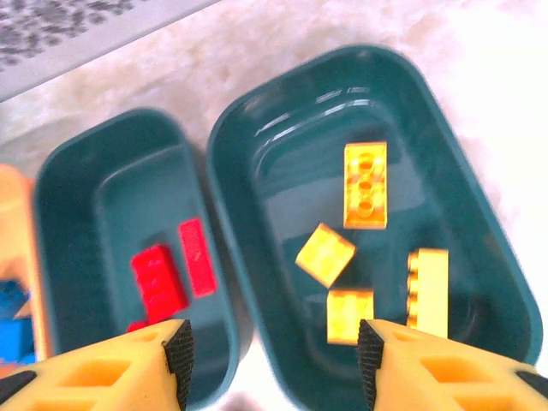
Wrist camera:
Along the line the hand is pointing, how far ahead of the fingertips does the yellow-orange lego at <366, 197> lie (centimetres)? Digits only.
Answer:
17
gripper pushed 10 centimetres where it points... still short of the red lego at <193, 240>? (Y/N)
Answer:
Y
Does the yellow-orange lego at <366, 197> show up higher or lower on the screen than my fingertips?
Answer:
higher
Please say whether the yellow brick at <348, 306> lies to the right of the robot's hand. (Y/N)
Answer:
Y
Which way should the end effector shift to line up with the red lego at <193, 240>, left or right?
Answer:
left
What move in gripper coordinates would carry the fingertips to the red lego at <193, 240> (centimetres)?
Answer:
left by 7, then down by 8, then forward by 18
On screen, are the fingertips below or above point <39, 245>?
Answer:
below
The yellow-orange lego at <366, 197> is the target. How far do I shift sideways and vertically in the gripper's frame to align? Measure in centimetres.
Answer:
right by 7, then down by 3
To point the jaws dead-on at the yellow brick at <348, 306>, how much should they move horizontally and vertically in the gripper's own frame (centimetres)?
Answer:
right by 5, then down by 9
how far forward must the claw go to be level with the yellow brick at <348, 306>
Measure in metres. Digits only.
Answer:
0.12
